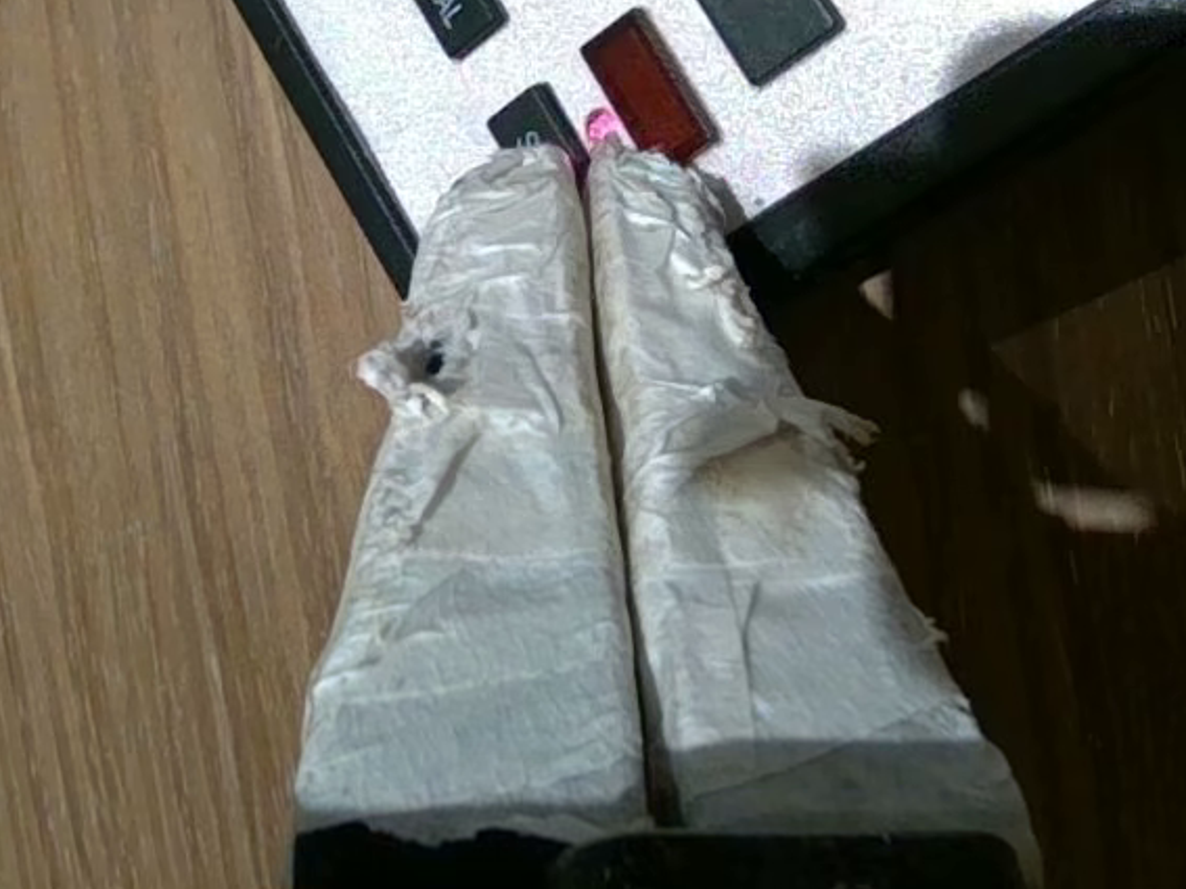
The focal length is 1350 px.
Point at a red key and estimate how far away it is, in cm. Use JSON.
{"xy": [649, 88], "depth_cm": 12.7}
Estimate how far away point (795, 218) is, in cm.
12.2
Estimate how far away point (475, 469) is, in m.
0.087
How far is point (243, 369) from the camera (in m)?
0.192
